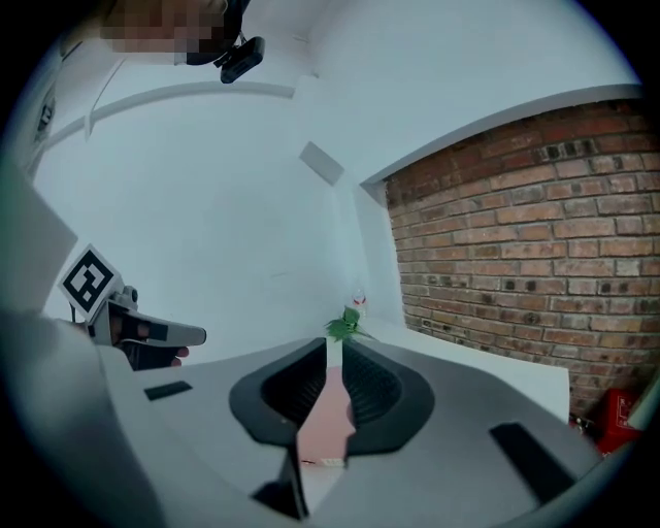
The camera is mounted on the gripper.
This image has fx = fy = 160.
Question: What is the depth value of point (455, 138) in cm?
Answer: 35.6 centimetres

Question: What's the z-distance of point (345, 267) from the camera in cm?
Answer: 84.0 centimetres

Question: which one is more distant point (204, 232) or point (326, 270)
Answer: point (326, 270)

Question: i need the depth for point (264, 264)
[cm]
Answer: 64.9 centimetres

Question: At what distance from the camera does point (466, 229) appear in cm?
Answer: 48.8 centimetres

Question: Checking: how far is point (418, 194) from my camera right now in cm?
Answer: 63.0 centimetres

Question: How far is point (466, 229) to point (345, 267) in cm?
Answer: 58.8 centimetres

